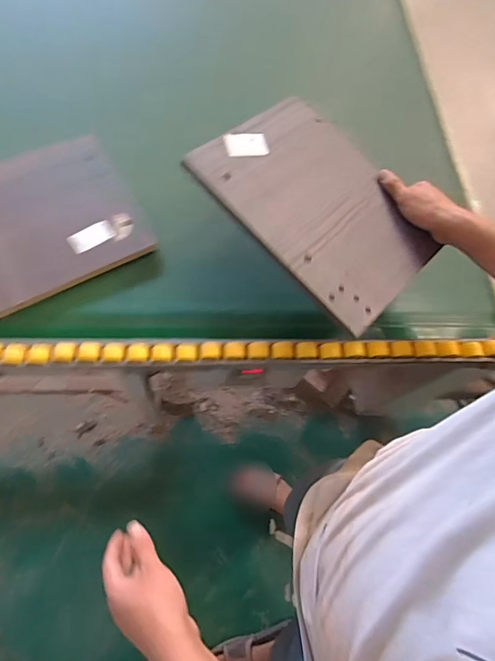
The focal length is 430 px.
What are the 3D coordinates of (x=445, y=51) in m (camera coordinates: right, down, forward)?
(0.559, -0.795, 1.236)

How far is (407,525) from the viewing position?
1.204 feet

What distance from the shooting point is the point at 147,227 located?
74.6 cm

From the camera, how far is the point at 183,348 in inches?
25.18

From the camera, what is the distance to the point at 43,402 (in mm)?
1391

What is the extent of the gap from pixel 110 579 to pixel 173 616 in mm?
85

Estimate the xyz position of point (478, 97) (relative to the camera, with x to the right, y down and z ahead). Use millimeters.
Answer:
(654, -668, 1257)

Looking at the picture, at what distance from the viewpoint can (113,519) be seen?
1310 millimetres

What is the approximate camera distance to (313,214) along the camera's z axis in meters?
0.639

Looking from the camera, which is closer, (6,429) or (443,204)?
(443,204)

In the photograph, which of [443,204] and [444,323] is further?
[444,323]

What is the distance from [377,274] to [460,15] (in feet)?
3.469

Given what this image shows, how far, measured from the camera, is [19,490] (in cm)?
130.3

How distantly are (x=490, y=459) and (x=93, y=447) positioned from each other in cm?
127.5

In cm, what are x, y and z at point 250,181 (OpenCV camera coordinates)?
(0.3, -22.0, 62.3)

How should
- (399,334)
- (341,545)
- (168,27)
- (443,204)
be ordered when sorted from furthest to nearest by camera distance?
(168,27) → (399,334) → (443,204) → (341,545)

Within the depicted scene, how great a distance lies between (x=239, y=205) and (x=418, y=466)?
390 mm

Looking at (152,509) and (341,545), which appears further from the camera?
(152,509)

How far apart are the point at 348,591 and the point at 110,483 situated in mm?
1099

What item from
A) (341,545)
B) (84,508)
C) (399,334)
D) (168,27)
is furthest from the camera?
(84,508)

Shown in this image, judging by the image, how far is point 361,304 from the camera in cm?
59.8

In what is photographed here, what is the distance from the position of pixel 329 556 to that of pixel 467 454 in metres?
0.192

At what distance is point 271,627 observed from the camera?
1262mm
